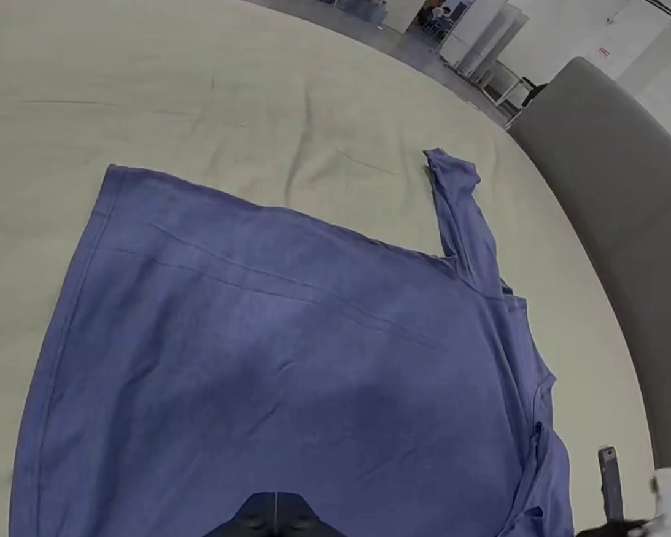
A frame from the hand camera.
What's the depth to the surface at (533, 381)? 38.3 centimeters
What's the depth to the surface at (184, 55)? 47.7 centimeters
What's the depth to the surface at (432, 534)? 21.8 centimeters
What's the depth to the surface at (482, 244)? 50.4 centimeters
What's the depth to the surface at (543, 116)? 119.3 centimeters
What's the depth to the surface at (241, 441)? 19.8 centimeters
